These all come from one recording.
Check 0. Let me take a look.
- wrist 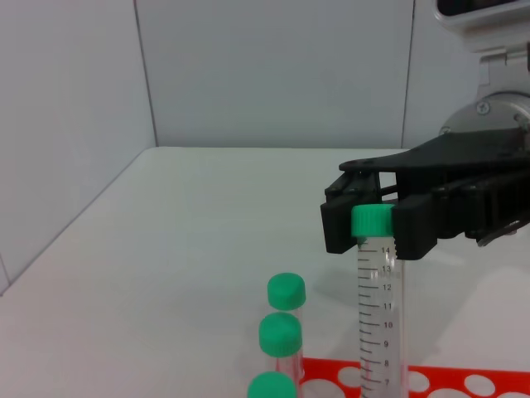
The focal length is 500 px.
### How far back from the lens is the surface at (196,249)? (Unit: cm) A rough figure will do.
52 centimetres

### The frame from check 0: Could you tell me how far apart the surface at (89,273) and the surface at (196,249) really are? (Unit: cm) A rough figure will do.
11 centimetres

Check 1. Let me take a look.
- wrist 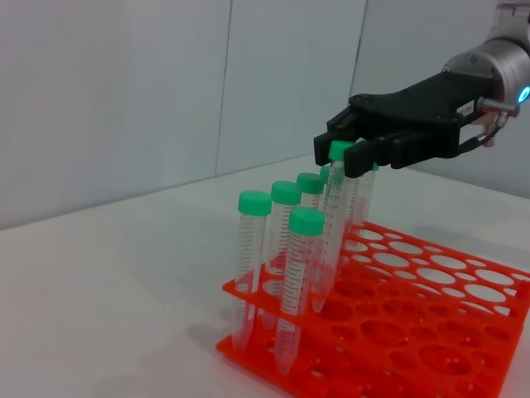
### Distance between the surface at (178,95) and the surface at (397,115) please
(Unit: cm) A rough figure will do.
34 centimetres

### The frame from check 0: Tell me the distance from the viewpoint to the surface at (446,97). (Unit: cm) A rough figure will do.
72 centimetres

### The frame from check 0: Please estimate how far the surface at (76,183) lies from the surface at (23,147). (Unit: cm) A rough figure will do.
10 centimetres

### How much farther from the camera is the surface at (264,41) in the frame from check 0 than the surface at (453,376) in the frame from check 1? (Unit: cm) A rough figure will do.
43 centimetres

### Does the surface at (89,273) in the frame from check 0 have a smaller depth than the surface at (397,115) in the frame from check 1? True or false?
False

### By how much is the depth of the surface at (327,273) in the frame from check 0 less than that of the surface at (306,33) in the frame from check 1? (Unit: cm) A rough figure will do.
33 centimetres

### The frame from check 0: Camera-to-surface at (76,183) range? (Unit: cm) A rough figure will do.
58 centimetres

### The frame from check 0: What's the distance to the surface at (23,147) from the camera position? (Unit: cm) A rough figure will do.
48 centimetres

